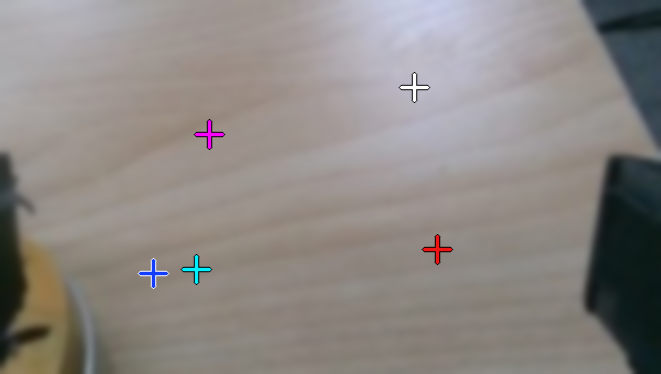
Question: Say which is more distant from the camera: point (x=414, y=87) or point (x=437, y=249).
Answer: point (x=414, y=87)

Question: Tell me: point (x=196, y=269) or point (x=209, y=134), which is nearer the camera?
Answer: point (x=196, y=269)

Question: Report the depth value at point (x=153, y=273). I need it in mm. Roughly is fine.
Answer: 158

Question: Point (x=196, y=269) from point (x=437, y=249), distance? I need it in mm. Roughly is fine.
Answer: 52

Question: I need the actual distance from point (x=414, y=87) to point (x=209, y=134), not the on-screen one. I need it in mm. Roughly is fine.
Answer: 55

